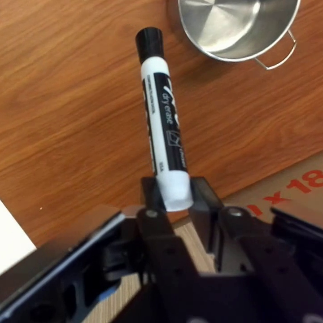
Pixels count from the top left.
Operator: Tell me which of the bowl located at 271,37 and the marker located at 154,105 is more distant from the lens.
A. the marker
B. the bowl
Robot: B
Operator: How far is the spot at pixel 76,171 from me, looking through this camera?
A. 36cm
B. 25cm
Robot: A
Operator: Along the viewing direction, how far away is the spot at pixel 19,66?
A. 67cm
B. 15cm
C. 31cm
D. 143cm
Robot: C
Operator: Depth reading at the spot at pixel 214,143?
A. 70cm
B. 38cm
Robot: B
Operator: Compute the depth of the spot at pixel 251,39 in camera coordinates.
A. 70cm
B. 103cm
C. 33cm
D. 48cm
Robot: C
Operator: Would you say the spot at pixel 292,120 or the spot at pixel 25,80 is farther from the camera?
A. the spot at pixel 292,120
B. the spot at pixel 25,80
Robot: A
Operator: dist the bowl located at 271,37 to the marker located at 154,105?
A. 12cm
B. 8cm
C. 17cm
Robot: C
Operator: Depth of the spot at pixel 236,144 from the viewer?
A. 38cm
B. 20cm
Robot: A
